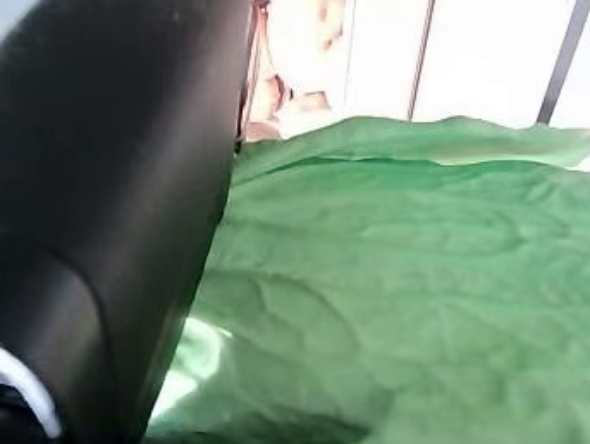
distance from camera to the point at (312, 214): 0.090 m
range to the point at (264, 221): 0.089 m
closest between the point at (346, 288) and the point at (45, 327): the point at (45, 327)
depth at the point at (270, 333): 0.077 m
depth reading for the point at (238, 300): 0.079 m
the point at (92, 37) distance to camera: 0.060 m
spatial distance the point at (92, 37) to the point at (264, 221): 0.039 m
